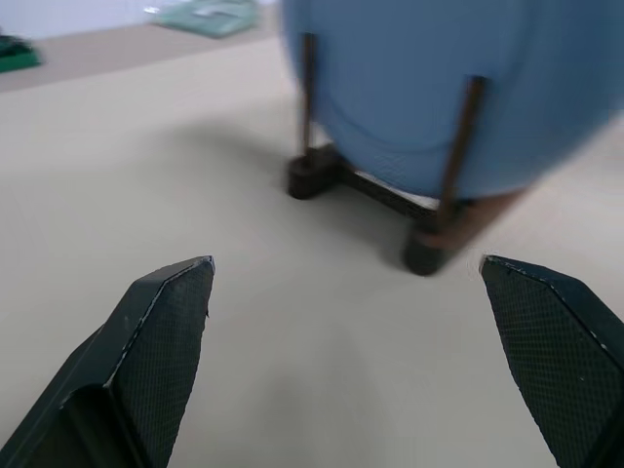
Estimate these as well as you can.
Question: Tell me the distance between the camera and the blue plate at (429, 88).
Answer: 16.5 cm

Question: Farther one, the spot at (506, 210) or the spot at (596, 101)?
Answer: the spot at (506, 210)

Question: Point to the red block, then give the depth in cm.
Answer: can't see any red block

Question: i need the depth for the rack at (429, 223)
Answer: 19.6 cm

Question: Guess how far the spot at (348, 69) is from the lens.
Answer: 19.3 cm

